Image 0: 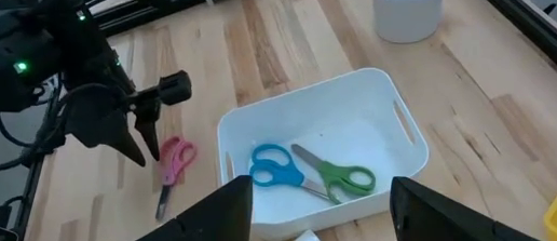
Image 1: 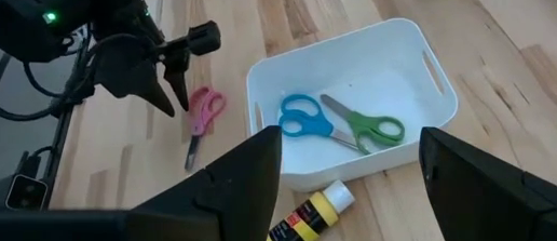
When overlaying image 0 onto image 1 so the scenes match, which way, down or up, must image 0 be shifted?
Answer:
Up.
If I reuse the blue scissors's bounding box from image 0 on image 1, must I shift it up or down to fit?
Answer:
Up.
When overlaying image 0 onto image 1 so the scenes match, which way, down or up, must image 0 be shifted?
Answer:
Up.
